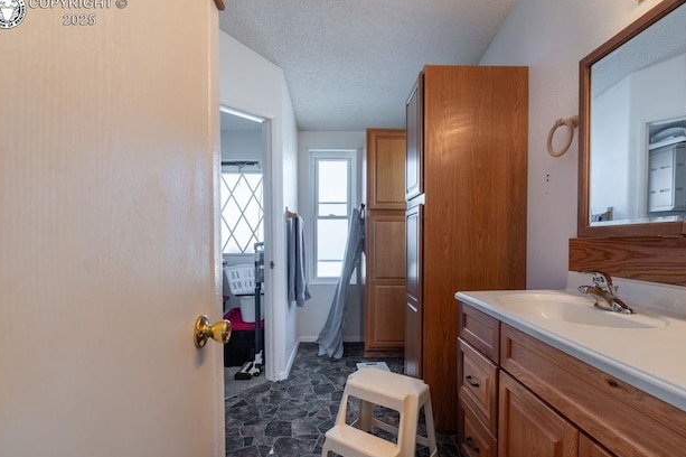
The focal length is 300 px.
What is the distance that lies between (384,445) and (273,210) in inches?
64.3

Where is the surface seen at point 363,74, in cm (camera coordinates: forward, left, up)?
(230, -16, 119)

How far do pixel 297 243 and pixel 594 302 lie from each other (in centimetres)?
204

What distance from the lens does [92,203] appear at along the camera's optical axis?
0.38 m

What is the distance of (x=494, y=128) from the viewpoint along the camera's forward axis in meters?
1.62

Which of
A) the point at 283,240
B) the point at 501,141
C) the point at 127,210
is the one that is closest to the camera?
the point at 127,210

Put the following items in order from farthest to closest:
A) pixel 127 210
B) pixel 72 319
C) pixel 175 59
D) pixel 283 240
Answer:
pixel 283 240 → pixel 175 59 → pixel 127 210 → pixel 72 319

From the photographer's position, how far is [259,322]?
2.50m

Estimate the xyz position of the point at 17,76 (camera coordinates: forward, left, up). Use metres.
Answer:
(0.32, 0.34, 0.16)

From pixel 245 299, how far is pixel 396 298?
1424 mm

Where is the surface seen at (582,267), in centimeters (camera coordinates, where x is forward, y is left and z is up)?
(121, -97, -16)

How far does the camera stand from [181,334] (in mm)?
561

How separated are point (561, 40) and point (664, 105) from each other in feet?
2.20

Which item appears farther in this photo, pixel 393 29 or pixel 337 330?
pixel 337 330

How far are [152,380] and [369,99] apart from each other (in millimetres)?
2662

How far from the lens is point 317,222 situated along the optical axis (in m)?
3.41

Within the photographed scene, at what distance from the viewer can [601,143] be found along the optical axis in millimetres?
1127

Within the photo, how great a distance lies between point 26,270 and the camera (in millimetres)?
317

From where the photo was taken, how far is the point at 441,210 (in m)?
1.62

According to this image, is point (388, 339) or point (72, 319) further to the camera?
point (388, 339)

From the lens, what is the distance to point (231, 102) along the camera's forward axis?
6.59ft

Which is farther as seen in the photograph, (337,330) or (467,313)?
(337,330)

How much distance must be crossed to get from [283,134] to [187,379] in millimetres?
2081
